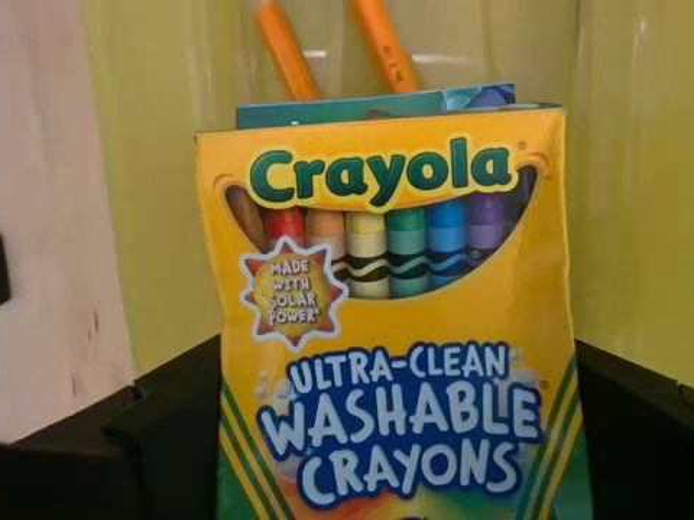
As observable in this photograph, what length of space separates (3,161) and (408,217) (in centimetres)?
15.4

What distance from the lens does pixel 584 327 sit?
125 mm

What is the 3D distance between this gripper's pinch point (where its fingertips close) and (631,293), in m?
0.066

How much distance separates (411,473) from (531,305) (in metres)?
0.032

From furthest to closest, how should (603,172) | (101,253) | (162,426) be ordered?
(101,253)
(603,172)
(162,426)

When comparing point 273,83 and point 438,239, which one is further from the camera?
point 273,83

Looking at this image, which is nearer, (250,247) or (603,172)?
(250,247)

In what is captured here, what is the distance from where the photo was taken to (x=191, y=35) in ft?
0.421

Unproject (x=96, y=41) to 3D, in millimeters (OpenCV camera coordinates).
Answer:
(-71, -62, 133)

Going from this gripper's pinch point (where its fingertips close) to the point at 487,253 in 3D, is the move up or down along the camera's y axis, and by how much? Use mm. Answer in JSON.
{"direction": "up", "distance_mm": 21}

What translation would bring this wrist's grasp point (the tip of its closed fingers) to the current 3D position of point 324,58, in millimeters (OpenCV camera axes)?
(-17, -73, 15)

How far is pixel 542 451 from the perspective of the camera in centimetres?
7.2

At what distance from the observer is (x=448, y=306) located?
0.072 meters

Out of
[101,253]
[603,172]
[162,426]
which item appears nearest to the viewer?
[162,426]

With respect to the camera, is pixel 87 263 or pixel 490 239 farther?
pixel 87 263

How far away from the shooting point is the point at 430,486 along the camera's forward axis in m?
0.072

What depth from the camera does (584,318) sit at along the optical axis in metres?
0.124

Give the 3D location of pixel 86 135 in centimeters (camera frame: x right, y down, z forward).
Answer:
(-8.3, -4.0, 14.9)

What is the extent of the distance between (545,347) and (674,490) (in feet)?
0.083

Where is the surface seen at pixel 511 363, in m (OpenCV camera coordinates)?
(0.026, 0.016, 0.073)

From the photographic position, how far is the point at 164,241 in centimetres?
14.4

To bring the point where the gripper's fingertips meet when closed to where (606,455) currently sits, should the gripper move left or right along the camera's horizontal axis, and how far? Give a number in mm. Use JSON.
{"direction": "right", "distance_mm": 32}

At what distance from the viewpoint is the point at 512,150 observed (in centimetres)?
7.0

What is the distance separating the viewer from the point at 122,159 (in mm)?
141

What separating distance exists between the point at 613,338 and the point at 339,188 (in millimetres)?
96

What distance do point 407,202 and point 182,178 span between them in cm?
9.0

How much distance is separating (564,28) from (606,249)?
56mm
